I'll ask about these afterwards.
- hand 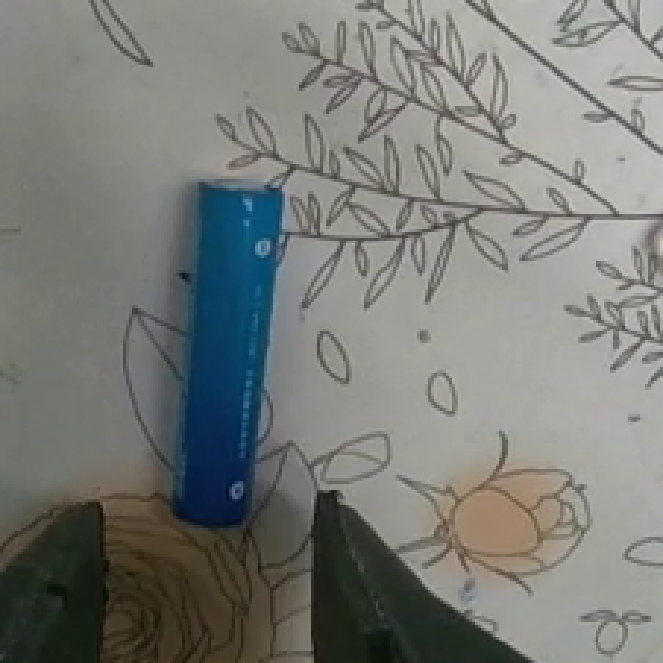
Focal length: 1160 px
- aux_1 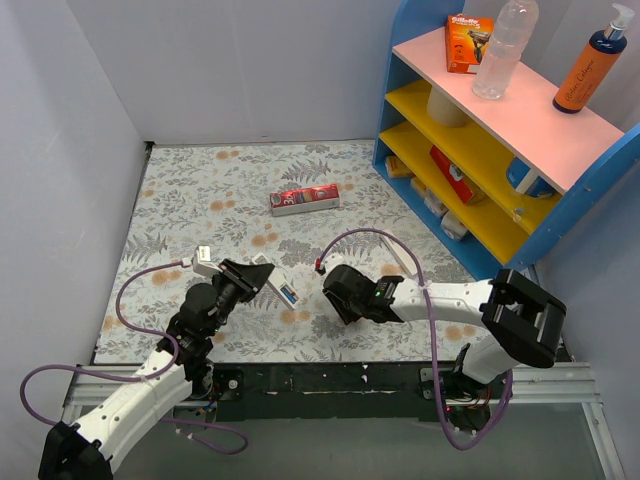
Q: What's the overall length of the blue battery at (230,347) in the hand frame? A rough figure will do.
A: 4 cm
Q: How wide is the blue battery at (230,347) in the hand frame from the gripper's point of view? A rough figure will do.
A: 1 cm
